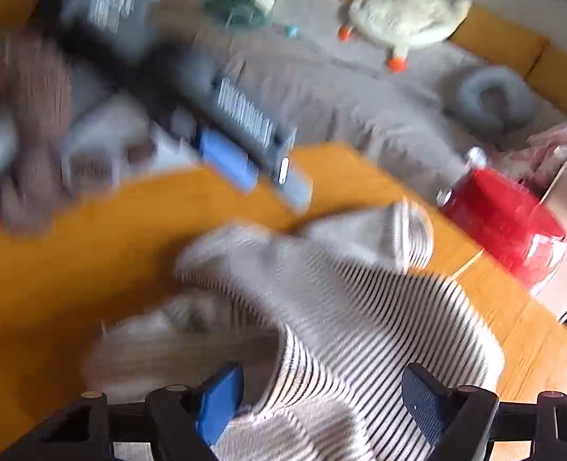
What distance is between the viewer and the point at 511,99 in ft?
3.903

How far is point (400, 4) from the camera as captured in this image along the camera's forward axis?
150.7 cm

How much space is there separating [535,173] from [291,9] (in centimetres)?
156.0

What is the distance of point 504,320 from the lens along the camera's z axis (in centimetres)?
40.1

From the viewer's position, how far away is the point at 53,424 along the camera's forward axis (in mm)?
67

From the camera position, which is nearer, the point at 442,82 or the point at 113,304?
the point at 113,304

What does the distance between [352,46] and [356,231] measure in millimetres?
1528

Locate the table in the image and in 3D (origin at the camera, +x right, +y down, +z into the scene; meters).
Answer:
(7,290), at (-0.205, 0.036, 0.229)

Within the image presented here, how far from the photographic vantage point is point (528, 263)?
553 millimetres

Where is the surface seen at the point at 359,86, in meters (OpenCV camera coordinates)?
(0.269, -0.539, 1.353)

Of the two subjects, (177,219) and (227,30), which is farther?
(227,30)

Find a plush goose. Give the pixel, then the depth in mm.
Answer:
(412, 10), 1472 mm

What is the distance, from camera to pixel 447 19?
1417 millimetres

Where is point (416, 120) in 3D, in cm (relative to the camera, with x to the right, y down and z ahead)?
(44.6, -39.1, 124.6)

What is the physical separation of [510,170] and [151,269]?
37.10 inches

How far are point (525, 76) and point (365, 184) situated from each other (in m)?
1.295

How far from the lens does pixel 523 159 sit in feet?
2.838

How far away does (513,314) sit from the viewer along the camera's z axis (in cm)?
41.5

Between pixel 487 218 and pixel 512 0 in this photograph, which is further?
pixel 512 0
